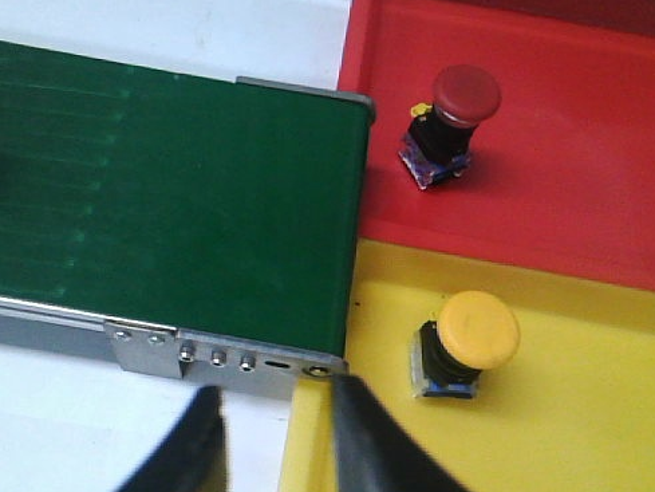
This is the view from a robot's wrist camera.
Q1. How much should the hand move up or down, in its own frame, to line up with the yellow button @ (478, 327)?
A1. Down 69 millimeters

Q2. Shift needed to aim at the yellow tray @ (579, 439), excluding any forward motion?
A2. Right 160 millimeters; down 147 millimeters

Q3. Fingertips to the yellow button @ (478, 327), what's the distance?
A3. 212 millimeters

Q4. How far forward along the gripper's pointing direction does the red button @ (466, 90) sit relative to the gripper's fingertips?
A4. 276 millimeters

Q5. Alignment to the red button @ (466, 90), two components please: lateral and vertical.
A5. Right 102 millimeters; up 27 millimeters

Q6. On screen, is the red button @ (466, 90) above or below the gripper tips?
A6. Above

